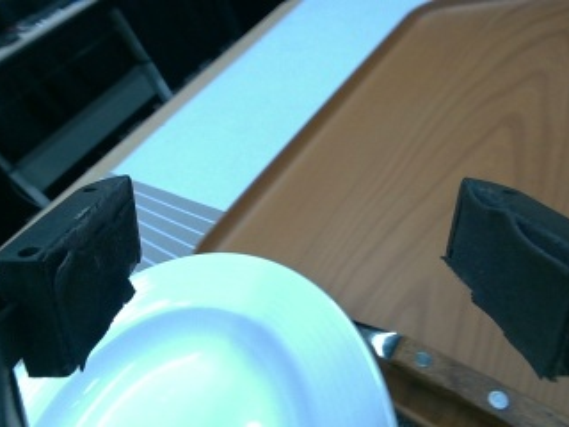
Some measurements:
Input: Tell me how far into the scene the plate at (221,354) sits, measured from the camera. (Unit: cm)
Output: 19.6 centimetres
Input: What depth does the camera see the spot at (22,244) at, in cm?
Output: 6.9 centimetres
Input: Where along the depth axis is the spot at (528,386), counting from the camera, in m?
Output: 0.148 metres
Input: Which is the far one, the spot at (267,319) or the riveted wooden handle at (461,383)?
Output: the spot at (267,319)
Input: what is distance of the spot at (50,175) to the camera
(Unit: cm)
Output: 156.0 centimetres
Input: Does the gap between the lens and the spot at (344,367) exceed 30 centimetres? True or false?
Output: false
